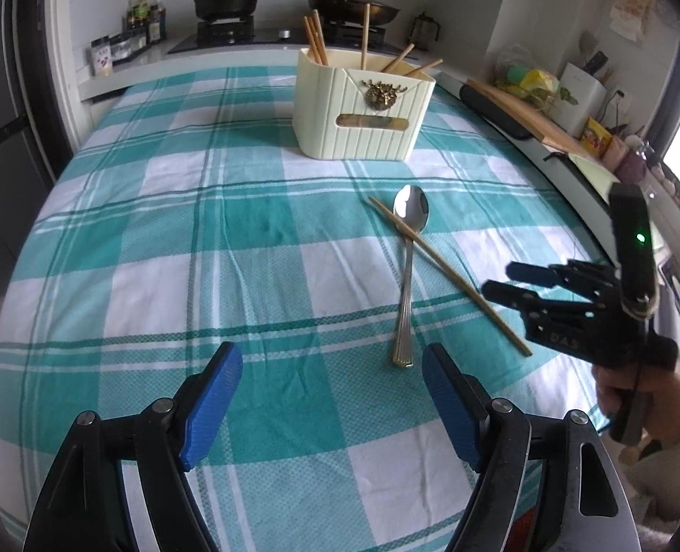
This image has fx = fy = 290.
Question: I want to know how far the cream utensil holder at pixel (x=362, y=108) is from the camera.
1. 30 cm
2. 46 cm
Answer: 1. 30 cm

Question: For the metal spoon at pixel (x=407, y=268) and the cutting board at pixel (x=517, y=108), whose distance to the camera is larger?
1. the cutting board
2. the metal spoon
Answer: 1. the cutting board

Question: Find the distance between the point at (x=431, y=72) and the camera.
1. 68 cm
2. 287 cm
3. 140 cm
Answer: 1. 68 cm

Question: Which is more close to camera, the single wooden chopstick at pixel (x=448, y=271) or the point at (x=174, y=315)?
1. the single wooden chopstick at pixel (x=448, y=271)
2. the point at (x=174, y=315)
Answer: 2. the point at (x=174, y=315)

